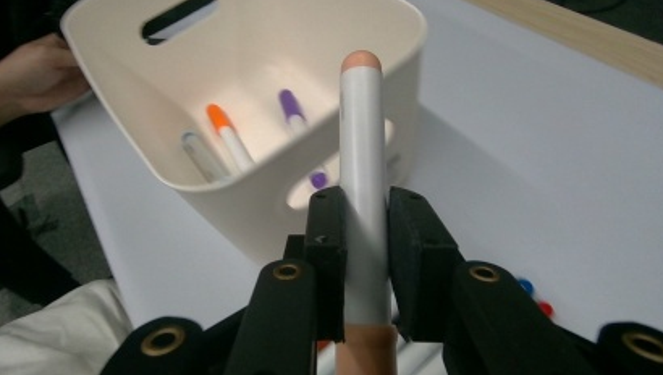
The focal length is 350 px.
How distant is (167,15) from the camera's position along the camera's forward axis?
0.49 m

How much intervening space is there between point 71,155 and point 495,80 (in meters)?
0.48

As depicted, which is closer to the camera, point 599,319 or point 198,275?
point 599,319

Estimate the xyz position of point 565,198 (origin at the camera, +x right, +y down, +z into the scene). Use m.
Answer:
(0.188, 0.008, 0.282)

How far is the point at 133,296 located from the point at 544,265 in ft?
1.08

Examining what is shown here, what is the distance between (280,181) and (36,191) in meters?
1.58

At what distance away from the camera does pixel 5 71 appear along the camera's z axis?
36.3 cm

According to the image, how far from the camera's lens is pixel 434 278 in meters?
0.07

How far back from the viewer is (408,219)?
8.7 centimetres

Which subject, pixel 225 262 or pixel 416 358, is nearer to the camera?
pixel 416 358

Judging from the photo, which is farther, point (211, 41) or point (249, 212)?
point (211, 41)

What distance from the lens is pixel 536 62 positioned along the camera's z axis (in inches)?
14.34

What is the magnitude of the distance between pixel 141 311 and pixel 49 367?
129 millimetres

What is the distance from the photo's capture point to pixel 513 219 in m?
0.28

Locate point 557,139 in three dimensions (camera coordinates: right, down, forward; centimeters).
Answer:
(20.0, -4.2, 31.1)

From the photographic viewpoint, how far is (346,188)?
108 mm

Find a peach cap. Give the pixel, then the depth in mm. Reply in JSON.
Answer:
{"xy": [367, 351], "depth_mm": 89}

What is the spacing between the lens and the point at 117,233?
0.33 metres
